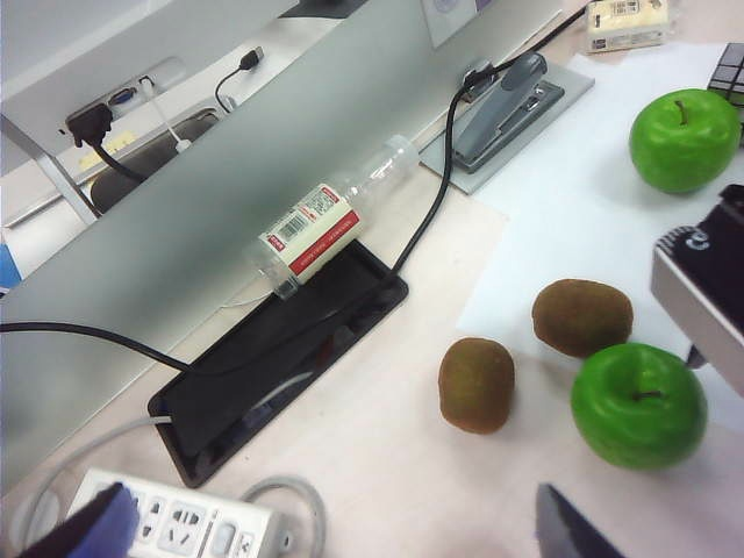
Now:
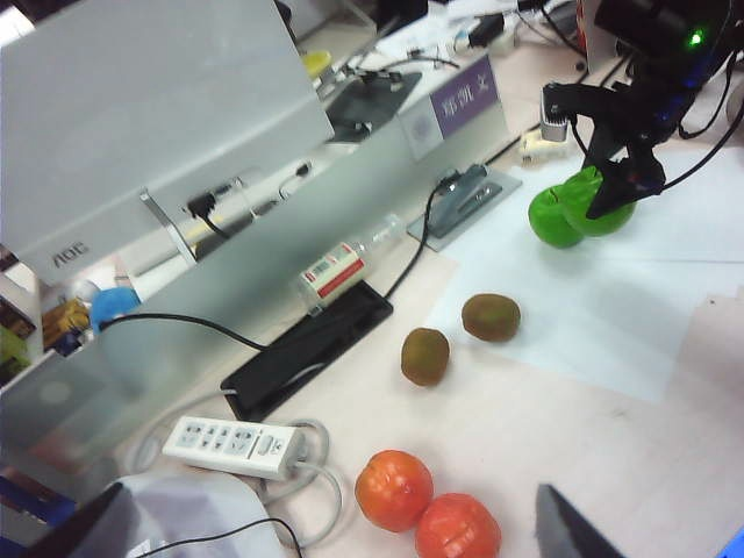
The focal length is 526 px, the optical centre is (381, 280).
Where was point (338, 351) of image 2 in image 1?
[328, 359]
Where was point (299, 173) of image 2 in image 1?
[244, 66]
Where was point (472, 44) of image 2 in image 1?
out of view
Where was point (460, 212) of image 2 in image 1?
[502, 130]
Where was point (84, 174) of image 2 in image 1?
out of view
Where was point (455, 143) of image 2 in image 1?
[492, 18]
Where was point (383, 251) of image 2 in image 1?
[384, 194]
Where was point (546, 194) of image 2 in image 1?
[666, 109]
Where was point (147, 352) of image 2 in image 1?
[20, 374]
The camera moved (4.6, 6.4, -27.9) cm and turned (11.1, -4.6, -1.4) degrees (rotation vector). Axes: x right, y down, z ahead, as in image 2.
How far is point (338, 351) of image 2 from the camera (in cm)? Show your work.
Match in image 1: (328, 359)
Lens distortion: small
Corrected for the turn = (328, 359) rotated by (-11.1, 4.6, 1.4) degrees = (366, 466)
Shift in y = 466 - 351 = 115 px
Pixels from centre = 466 - 280 = 186 px
Depth = (focal length * move down - pixels from centre * move ahead) / shift = (526 * 6.4 - 186 * (-27.9)) / 115 = (3366.4 - (-5189.4)) / 115 = 8555.8 / 115 = 74.4 cm
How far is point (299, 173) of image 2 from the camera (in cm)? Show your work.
Match in image 1: (244, 66)
Lens distortion: small
Corrected for the turn = (244, 66) rotated by (-11.1, 4.6, 1.4) degrees = (298, 177)
Shift in y = 177 - 173 = 4 px, too small to triangulate
Depth by eye ≈ 100.4 cm
